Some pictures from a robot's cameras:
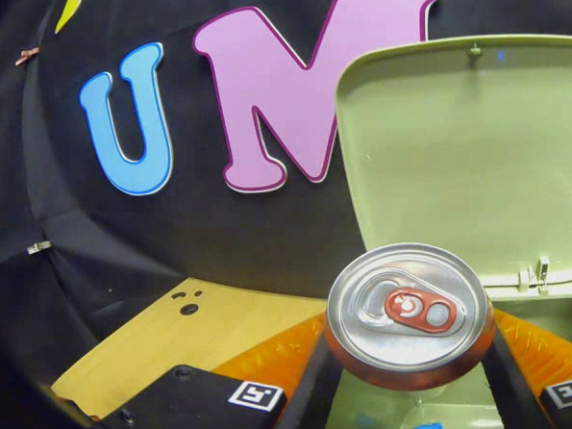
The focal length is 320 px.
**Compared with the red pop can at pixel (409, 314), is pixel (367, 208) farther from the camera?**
yes

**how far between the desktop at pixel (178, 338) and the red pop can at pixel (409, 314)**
My estimate is 0.695 m.

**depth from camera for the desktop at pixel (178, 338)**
Maybe 0.636 m.

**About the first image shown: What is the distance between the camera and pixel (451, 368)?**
Depth: 0.076 m.

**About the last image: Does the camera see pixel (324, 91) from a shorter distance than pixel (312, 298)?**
yes

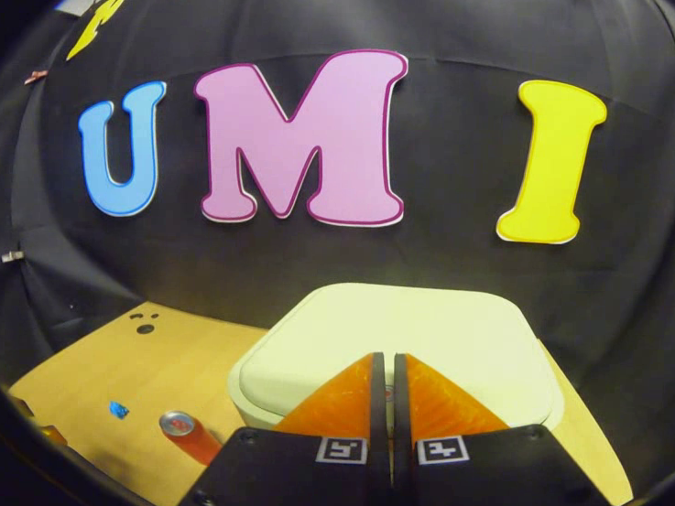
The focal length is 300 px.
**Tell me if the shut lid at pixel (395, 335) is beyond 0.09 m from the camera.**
yes

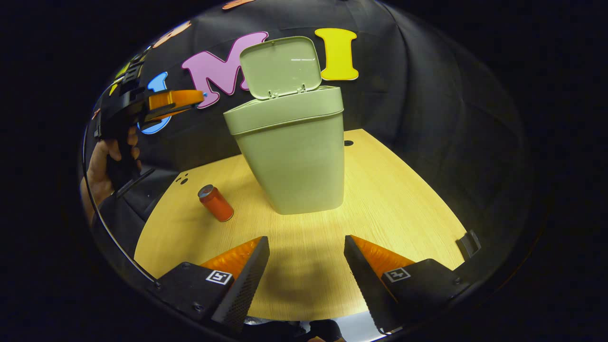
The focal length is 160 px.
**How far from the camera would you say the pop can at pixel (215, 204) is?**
It's 0.341 m away.

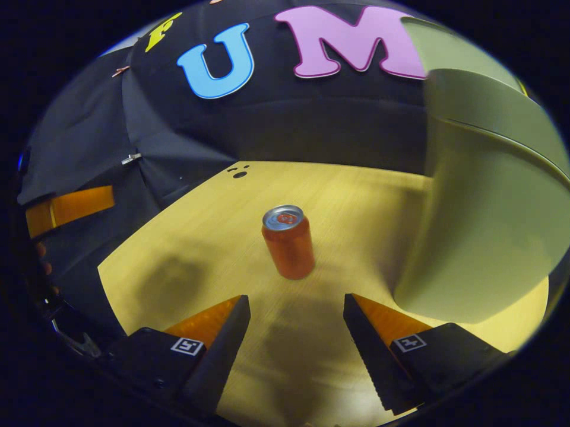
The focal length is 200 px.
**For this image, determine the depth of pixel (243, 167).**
About 0.752 m.

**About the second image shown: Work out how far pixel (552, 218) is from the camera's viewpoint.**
It's roughly 0.368 m from the lens.

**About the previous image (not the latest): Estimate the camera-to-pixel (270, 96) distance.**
Somewhere near 0.334 m.

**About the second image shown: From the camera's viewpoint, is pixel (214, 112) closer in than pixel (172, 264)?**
yes

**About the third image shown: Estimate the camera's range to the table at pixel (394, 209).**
It's roughly 0.299 m from the lens.

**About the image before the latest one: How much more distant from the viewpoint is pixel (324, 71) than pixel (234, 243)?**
Depth difference is 0.124 m.

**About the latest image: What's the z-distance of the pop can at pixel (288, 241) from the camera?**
0.224 m or so.

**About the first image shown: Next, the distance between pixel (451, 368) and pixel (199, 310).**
0.754 m or so.

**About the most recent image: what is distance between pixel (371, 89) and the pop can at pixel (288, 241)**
roughly 0.425 m

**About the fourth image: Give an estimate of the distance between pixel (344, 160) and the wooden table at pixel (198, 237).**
Close to 0.481 m.

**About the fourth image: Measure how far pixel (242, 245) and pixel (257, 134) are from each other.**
Looks like 0.450 m.

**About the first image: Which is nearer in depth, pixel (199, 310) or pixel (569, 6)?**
That's pixel (569, 6).

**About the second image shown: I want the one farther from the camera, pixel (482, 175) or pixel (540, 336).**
That would be pixel (540, 336).

